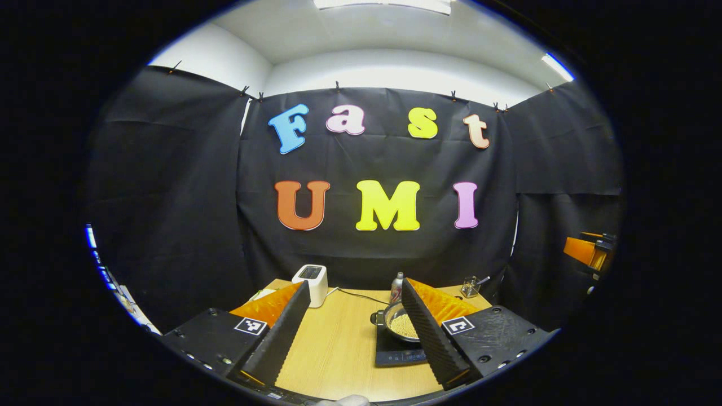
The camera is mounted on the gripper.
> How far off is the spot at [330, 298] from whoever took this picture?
Around 72.9 cm.
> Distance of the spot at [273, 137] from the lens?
Depth: 87.6 cm.
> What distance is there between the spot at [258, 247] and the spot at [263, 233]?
12.3 cm
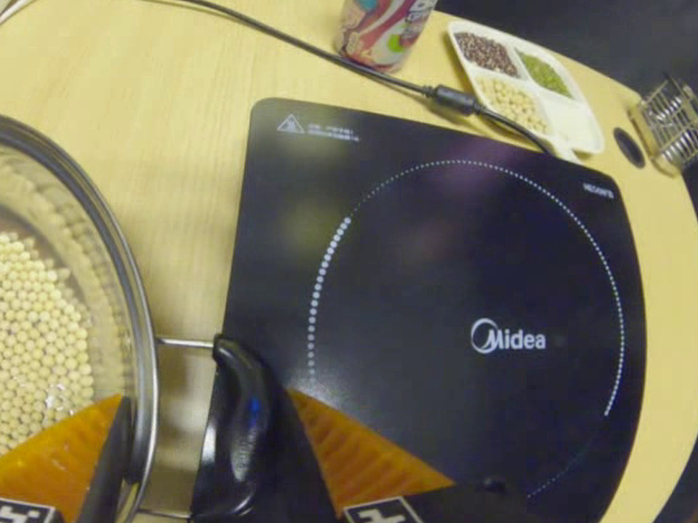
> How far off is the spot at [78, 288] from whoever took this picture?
Around 15.8 cm.
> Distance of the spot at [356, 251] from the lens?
Depth: 18.8 cm.
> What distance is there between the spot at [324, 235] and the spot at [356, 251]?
1.7 cm
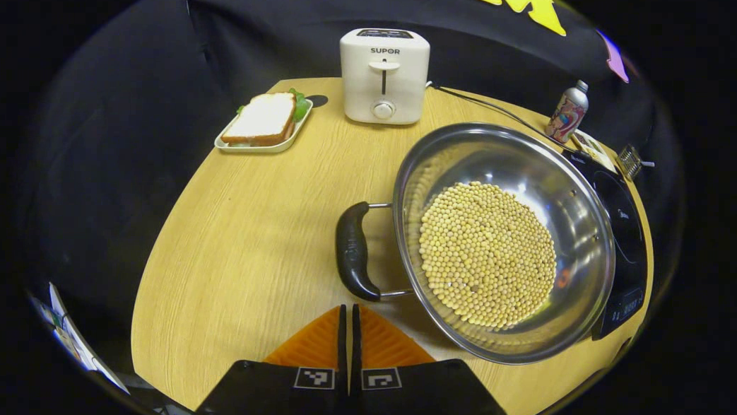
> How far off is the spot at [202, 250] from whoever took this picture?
Around 19.3 cm.
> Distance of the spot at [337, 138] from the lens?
Depth: 30.2 cm.
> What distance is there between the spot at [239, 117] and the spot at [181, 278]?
27.6 cm
